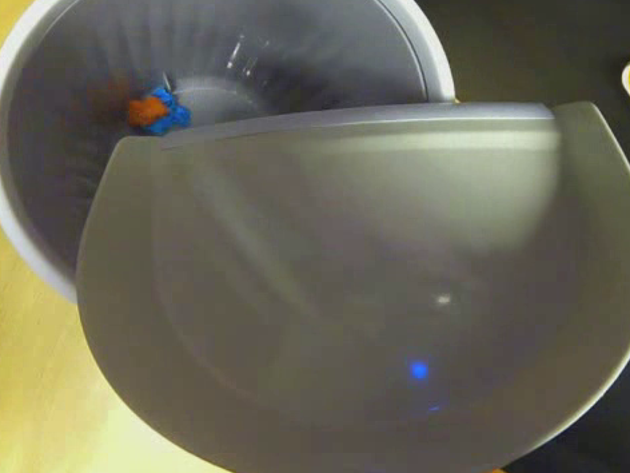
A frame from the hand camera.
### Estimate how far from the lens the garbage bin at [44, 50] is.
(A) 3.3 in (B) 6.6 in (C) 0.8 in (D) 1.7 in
(B) 6.6 in

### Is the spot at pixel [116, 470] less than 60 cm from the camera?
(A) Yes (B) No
(A) Yes

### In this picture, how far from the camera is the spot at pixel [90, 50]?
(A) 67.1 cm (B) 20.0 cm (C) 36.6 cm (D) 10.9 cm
(B) 20.0 cm

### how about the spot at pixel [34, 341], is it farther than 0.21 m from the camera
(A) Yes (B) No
(A) Yes

